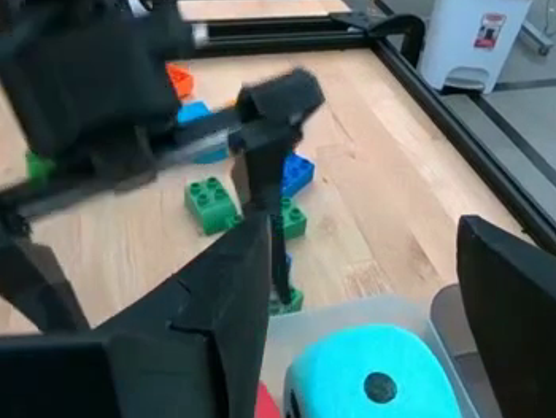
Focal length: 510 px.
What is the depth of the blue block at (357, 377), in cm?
26.9
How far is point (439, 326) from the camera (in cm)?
33.2
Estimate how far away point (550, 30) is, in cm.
309.0
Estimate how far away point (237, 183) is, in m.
0.24
